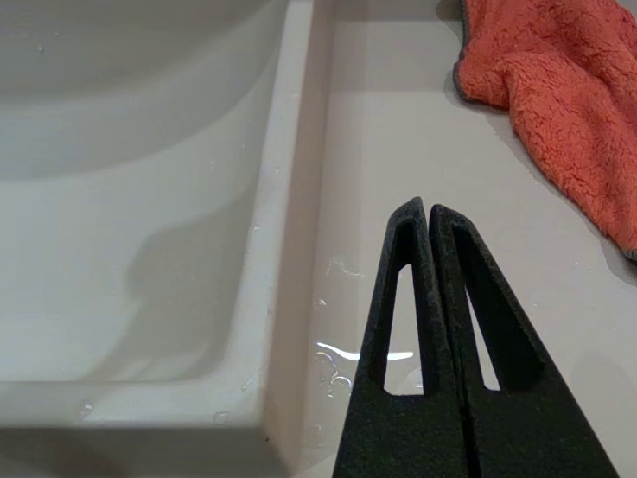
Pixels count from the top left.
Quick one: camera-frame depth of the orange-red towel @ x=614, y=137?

About 282 millimetres.

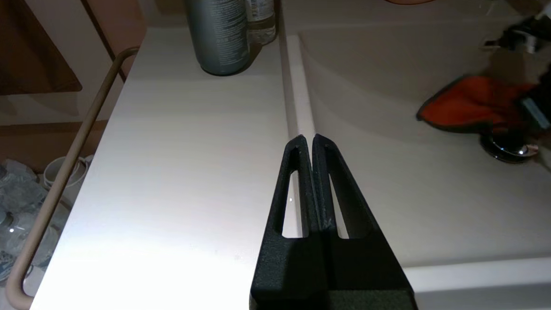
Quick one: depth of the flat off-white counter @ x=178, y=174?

About 317 millimetres.

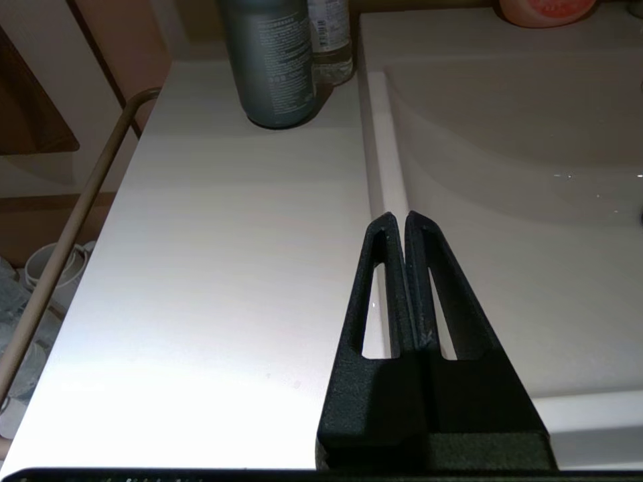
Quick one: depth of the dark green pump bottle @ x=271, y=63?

About 377 millimetres.

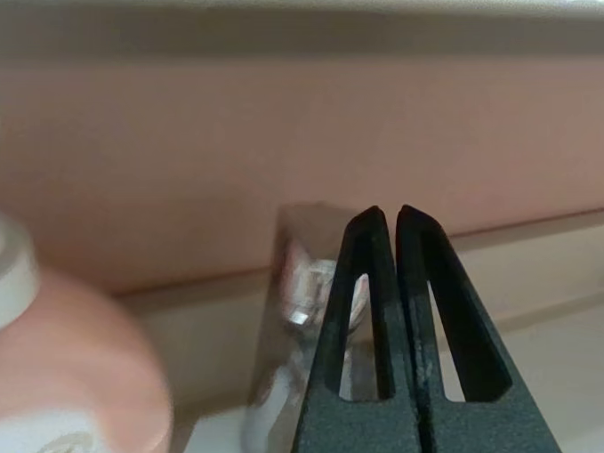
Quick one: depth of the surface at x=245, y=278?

About 292 millimetres.

